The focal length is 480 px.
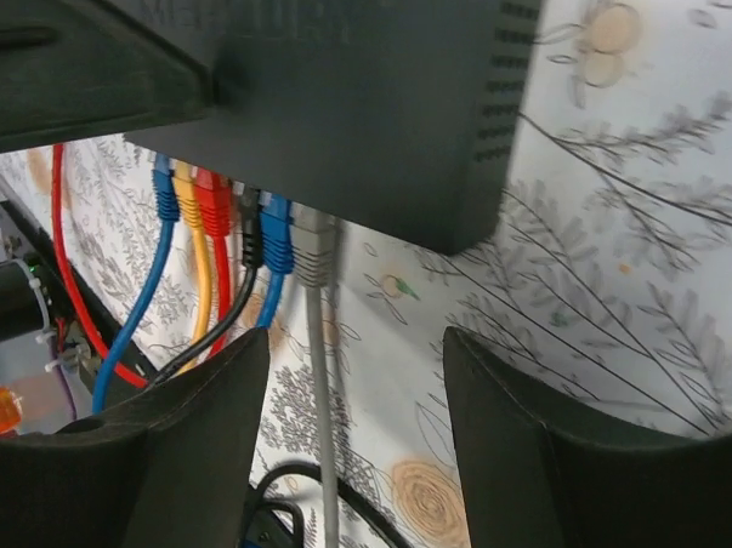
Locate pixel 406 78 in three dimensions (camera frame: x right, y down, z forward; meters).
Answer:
(0.009, -0.044, 0.107)

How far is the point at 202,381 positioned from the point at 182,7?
0.12m

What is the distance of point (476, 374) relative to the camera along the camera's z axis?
105mm

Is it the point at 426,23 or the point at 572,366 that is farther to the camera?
the point at 572,366

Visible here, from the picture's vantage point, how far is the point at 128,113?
0.12 m

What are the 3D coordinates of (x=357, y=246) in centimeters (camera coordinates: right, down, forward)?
(-0.3, -0.9, 16.7)

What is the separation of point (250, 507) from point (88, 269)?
0.21 m

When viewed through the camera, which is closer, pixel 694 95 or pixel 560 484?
pixel 560 484

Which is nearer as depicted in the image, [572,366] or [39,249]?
[572,366]

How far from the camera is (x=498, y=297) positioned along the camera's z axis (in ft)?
0.45

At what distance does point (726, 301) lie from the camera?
10.3cm

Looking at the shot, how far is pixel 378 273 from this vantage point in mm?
165

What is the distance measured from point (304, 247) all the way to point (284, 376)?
0.272 feet

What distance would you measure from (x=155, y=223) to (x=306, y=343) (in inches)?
4.63

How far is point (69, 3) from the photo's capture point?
0.11 m

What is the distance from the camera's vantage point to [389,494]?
197 millimetres

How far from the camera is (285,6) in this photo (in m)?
0.12

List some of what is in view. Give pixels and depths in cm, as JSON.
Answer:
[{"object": "switch port", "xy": [312, 199], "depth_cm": 13.6}]
